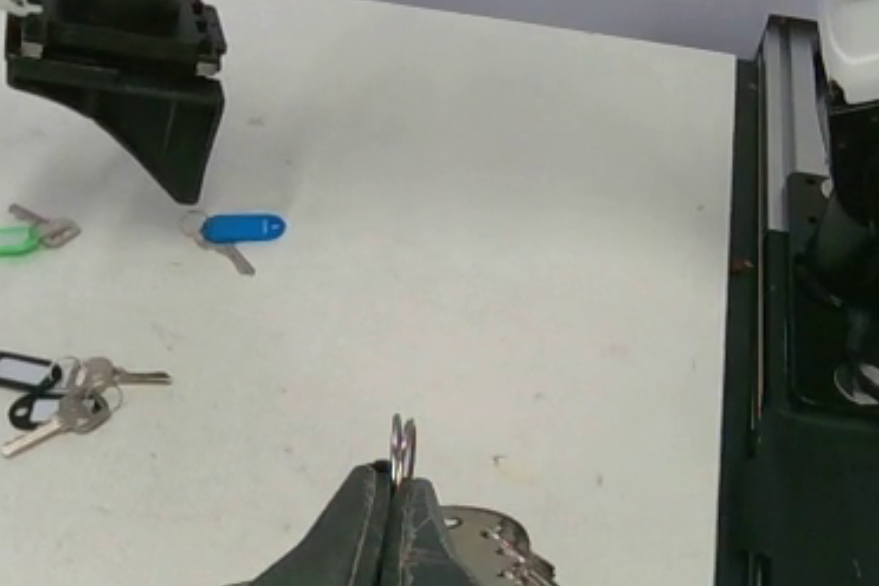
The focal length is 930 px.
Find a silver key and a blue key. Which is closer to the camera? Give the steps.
Silver key: pixel (81, 414), depth: about 46.0 cm
Blue key: pixel (232, 225), depth: about 55.4 cm
Depths: 46.0 < 55.4
Answer: silver key
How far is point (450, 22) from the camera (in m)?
0.72
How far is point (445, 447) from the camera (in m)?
0.46
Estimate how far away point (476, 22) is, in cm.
72.4
